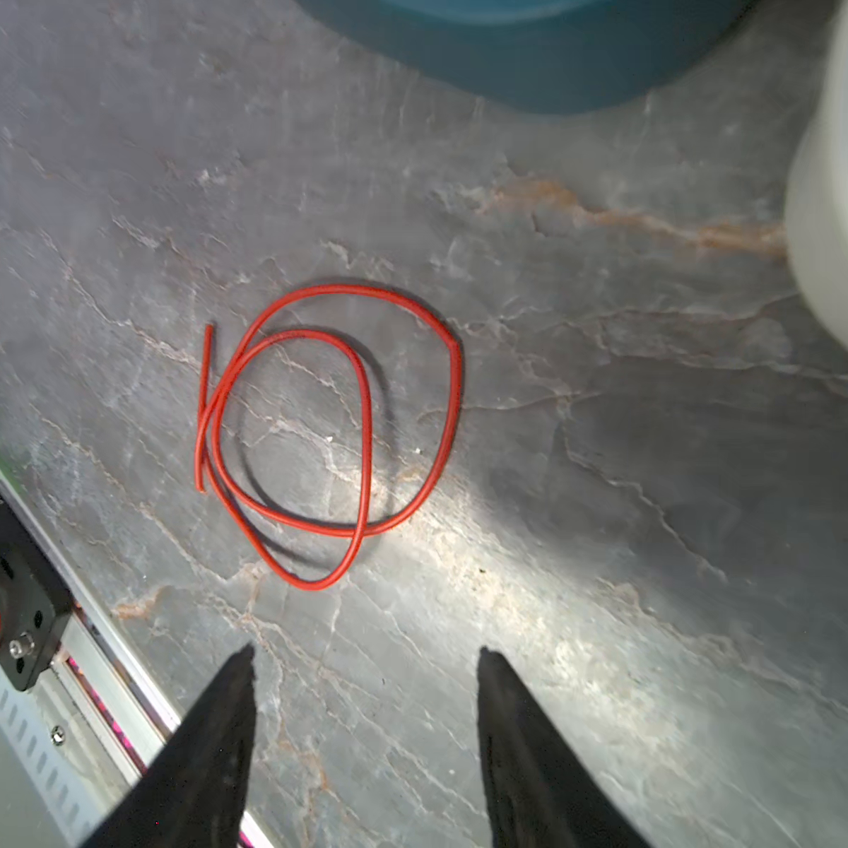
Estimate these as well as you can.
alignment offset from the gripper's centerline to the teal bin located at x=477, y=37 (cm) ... right: 2.1, up: 10.4
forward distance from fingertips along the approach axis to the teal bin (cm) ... 4.1
